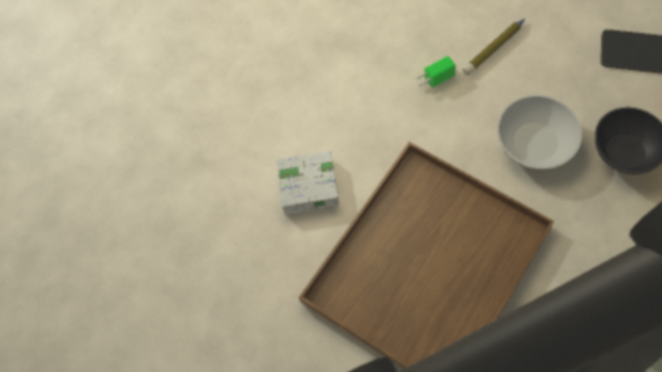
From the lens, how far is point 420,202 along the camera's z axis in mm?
1145

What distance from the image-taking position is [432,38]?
1.27 m

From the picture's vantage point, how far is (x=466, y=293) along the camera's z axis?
108.1cm

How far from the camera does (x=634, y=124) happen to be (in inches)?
45.41

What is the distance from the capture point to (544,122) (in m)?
1.18

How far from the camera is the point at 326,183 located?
114.2cm

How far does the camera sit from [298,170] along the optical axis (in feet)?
3.79

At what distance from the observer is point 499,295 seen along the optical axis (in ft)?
3.53

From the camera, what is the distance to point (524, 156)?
116.1 cm
